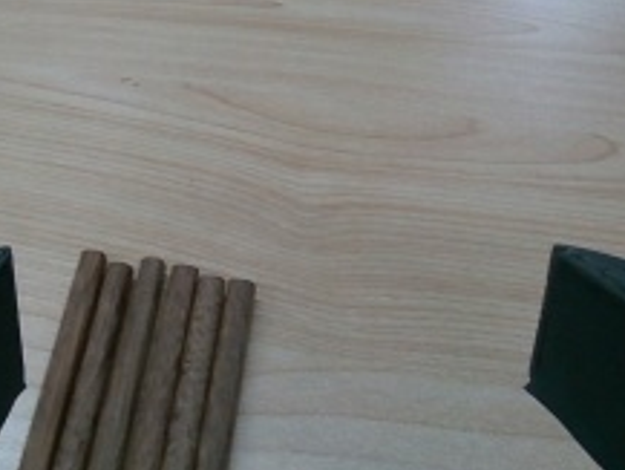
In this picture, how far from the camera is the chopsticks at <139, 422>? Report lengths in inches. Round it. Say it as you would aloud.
five inches
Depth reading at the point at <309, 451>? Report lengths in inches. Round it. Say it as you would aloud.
five inches
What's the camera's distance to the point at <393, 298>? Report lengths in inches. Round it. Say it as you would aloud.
seven inches
